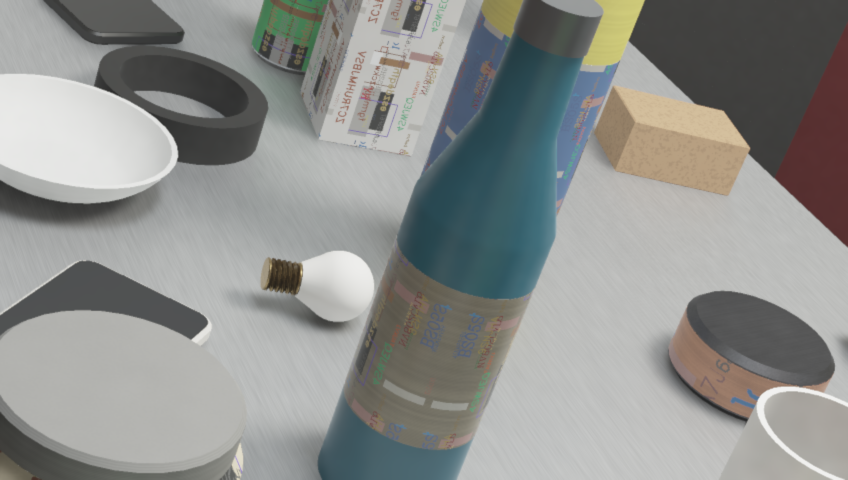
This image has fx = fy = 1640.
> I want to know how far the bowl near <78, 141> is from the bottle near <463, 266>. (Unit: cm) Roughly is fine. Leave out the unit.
33
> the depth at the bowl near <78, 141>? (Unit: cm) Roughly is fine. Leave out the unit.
89
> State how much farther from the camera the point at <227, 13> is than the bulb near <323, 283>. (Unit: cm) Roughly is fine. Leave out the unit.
33
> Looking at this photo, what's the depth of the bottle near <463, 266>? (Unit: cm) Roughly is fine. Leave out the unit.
63
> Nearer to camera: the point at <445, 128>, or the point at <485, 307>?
point at <485, 307>
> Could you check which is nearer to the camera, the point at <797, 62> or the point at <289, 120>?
point at <289, 120>
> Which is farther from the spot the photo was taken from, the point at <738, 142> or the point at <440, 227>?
point at <738, 142>
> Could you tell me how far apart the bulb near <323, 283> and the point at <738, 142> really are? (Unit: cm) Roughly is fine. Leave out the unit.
42
